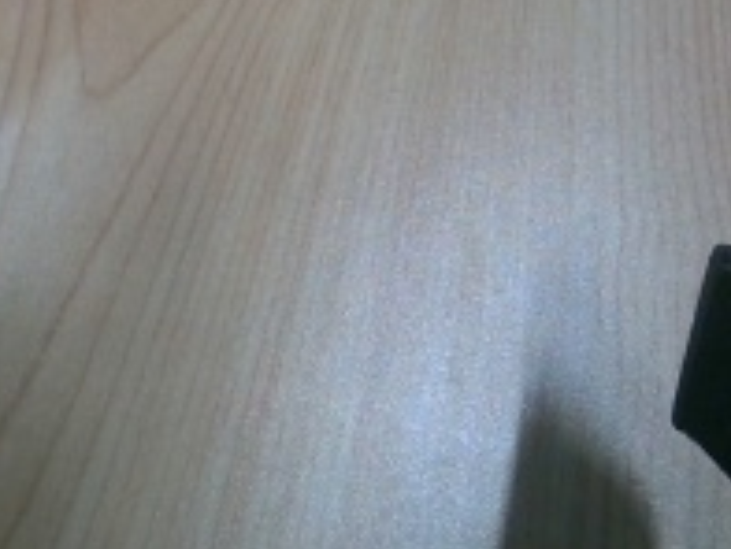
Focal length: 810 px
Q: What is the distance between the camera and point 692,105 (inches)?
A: 5.5 inches.
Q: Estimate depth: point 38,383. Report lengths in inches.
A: That's 3.8 inches.
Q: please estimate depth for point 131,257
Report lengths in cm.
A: Close to 10.5 centimetres.
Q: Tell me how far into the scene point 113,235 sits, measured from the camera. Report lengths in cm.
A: The depth is 10.6 centimetres.
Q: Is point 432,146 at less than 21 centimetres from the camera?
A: Yes.
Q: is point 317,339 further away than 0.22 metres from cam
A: No.
